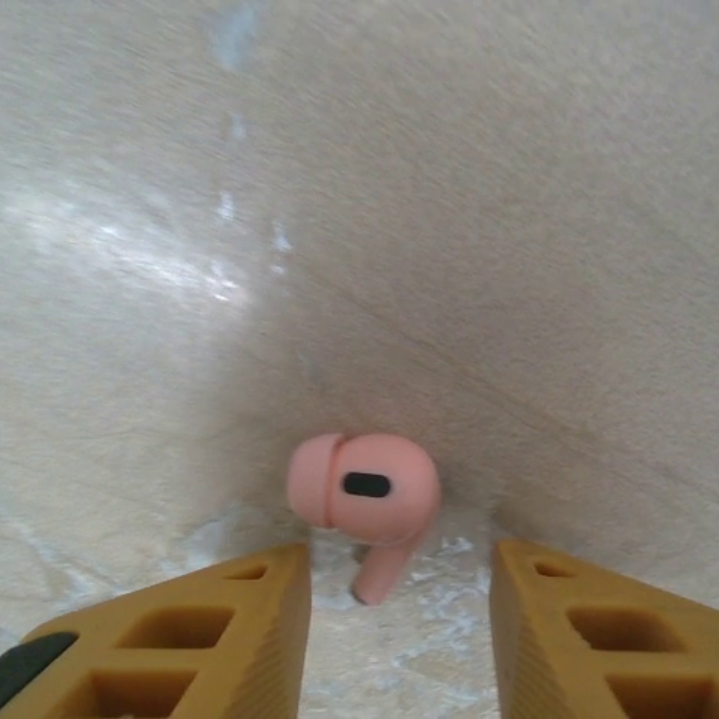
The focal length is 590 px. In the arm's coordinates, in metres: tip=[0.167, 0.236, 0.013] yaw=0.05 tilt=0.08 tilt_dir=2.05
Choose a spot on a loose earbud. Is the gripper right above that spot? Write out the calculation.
Loose earbud: at (364, 490)
Where the gripper would land: (402, 561)
Gap right in the image ≈ -0.005 m
Gap up in the image ≈ 0.018 m
Image right, in the arm's axes = (cos(yaw), sin(yaw)) = (cos(0.05), sin(0.05)) = (0.999, 0.050)
Image up, in the arm's axes = (-sin(yaw), cos(yaw)) = (-0.050, 0.999)
Move = gap right × image right + gap up × image up = -0.005 × (0.999, 0.050) + 0.018 × (-0.050, 0.999) = (-0.006, 0.018) m
Target = tip + move = (0.167, 0.236) + (-0.006, 0.018) = (0.161, 0.254) m
Length of the move = √((-0.006)² + 0.018²) = 0.019 m
Lined up (within 0.02 m)? 0.019 < 0.02, so yes
